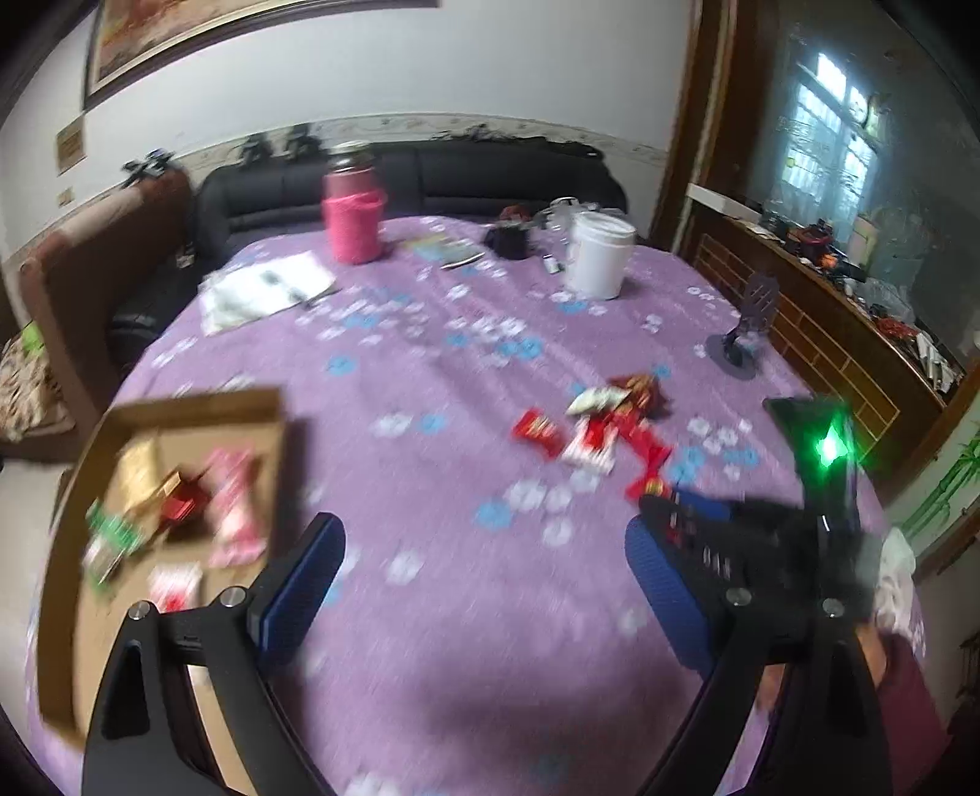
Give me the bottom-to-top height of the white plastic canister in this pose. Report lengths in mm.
98 mm.
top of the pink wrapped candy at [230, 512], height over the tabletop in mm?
27 mm.
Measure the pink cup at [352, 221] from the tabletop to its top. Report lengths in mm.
99 mm.
